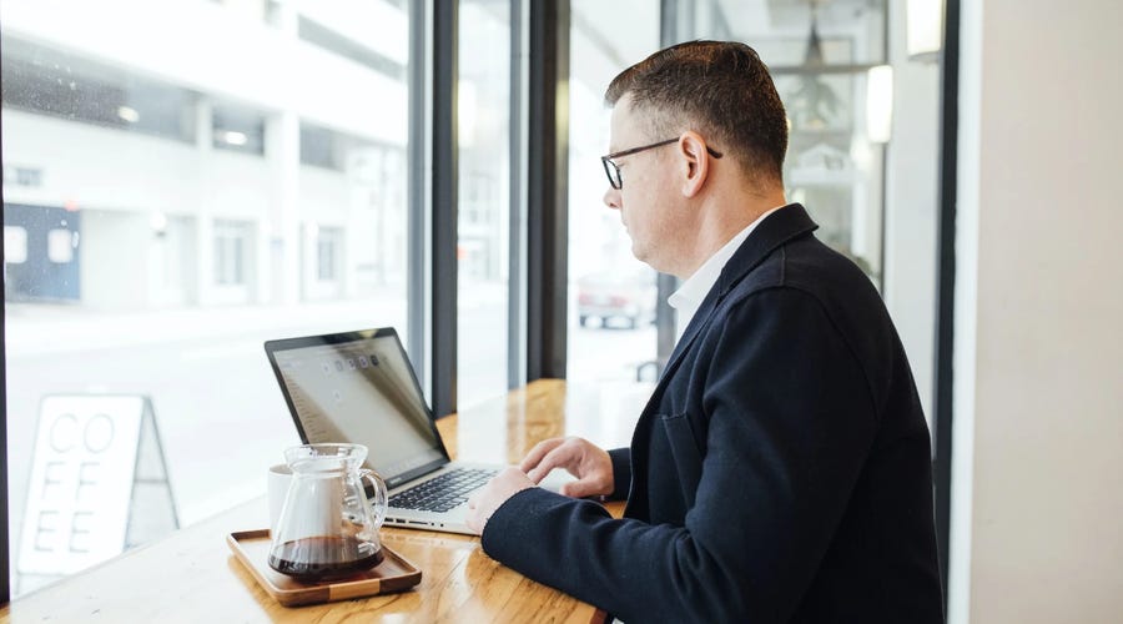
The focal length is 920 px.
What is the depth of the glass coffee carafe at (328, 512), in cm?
108.4
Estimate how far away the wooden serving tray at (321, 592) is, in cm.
107.6
